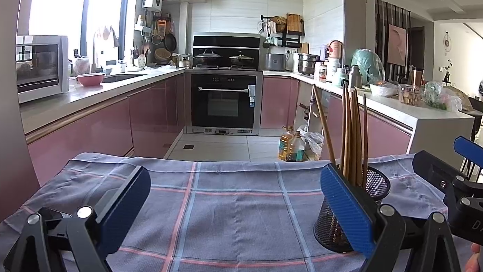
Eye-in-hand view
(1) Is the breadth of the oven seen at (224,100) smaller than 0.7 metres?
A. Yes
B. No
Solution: B
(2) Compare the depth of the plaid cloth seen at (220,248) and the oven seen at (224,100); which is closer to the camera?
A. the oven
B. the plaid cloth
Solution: B
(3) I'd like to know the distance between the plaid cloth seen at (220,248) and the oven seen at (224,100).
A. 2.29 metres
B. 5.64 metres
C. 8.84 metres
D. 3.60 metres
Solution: A
